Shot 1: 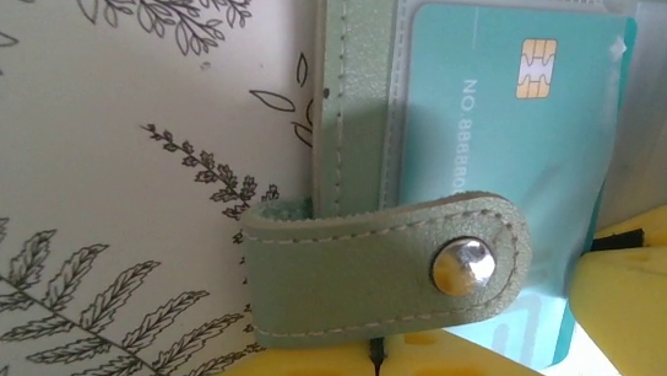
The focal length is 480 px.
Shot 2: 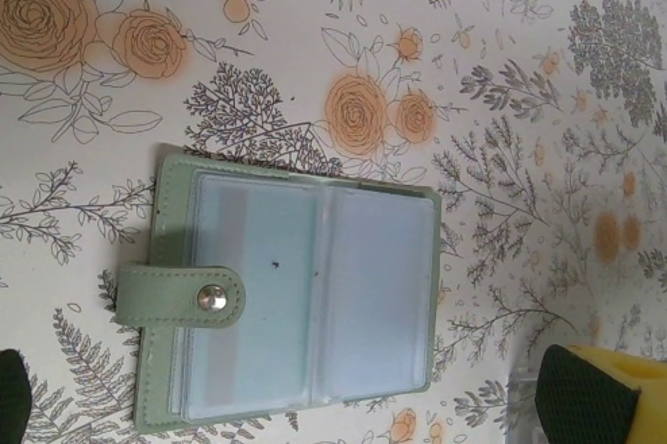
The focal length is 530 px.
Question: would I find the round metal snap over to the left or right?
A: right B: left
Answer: B

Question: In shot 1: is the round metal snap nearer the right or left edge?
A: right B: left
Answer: A

